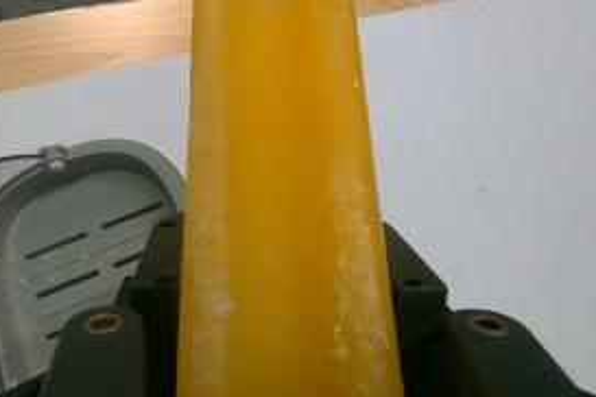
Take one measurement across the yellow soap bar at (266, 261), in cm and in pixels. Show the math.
Actual size ≈ 3.3 cm
Edges: (184, 261), (385, 261)
Apparent size = 385 - 184 = 201 px
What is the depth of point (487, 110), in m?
0.288
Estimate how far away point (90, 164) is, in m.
0.184
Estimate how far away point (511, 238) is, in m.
0.257
